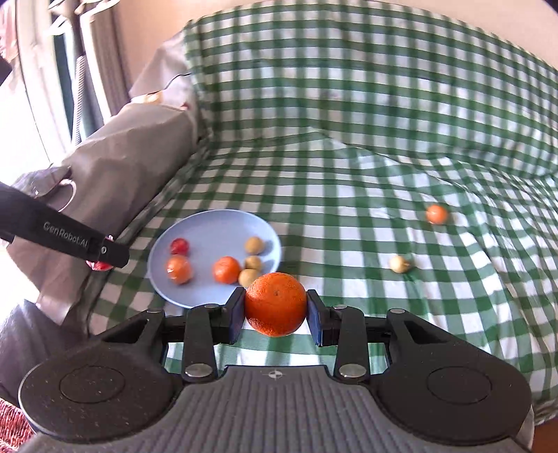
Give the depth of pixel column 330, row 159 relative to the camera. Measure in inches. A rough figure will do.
23

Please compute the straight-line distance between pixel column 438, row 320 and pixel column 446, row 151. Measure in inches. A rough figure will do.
20

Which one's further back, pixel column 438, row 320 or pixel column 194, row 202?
pixel column 194, row 202

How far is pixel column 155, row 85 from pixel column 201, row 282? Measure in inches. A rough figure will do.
26

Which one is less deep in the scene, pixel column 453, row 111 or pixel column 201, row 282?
pixel column 201, row 282

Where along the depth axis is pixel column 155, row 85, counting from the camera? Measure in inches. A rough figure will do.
26

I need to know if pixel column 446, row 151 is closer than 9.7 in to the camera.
no

